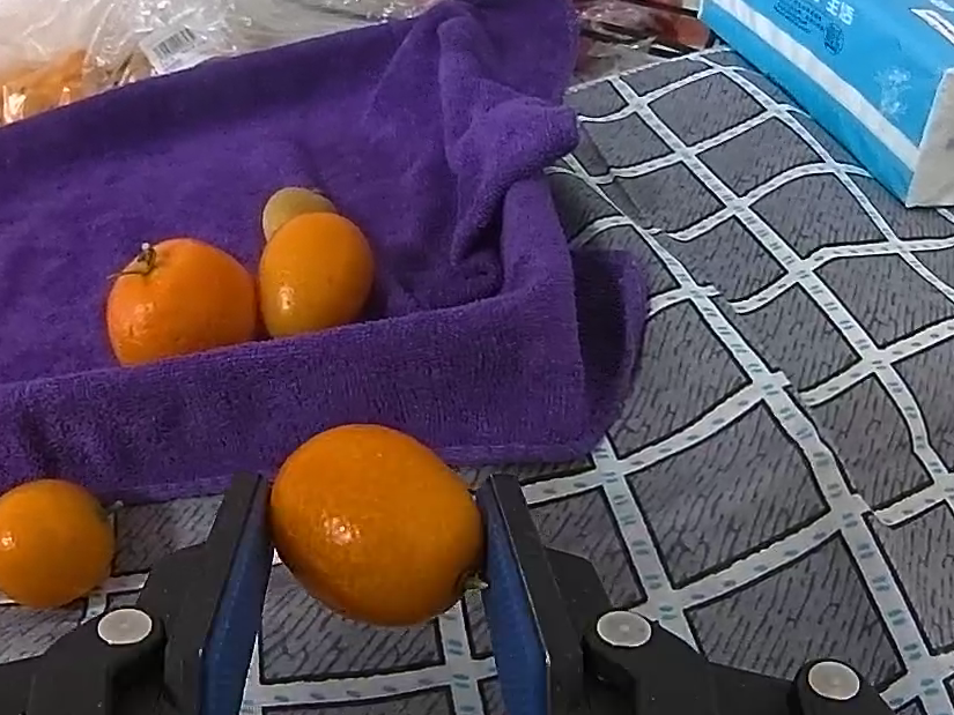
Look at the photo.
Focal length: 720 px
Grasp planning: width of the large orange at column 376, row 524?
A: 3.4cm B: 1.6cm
A
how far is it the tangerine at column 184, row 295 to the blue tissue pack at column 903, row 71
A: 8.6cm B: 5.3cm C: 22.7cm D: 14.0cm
C
